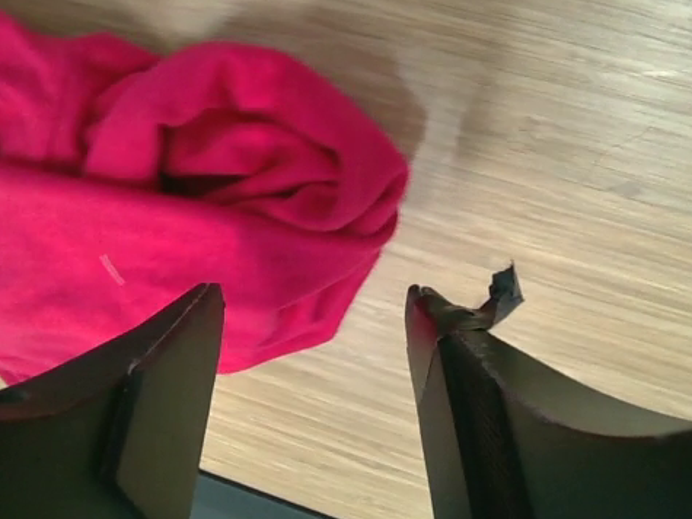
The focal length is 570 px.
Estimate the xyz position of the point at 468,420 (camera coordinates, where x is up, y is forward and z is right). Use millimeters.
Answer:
(-24, 88, 18)

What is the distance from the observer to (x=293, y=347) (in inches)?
8.38

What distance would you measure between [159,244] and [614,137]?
0.442 feet

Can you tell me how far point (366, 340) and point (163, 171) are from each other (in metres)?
0.111

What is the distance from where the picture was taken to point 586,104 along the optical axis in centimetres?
15.6

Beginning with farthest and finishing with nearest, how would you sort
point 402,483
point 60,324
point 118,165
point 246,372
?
point 402,483 → point 246,372 → point 60,324 → point 118,165

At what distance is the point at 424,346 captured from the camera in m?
0.123

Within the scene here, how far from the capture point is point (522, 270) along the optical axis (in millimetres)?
196

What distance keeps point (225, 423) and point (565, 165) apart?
8.51 inches

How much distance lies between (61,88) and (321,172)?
0.255 ft

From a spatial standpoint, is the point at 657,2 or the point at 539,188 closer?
the point at 657,2

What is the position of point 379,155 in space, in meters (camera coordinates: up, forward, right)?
(0.028, 0.154, 0.009)

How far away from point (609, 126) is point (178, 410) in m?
0.134

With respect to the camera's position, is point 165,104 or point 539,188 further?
point 539,188

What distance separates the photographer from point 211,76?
0.487 feet

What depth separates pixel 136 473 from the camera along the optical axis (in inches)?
3.15

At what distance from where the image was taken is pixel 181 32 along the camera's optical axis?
0.171 metres

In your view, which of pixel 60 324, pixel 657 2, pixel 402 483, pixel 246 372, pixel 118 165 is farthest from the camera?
pixel 402 483

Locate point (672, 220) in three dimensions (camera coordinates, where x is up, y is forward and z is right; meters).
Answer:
(0.012, 0.172, 0.097)

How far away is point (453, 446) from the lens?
97mm

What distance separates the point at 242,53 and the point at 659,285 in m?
0.148

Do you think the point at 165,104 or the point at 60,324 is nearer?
the point at 165,104

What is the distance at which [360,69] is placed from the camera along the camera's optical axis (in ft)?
0.542
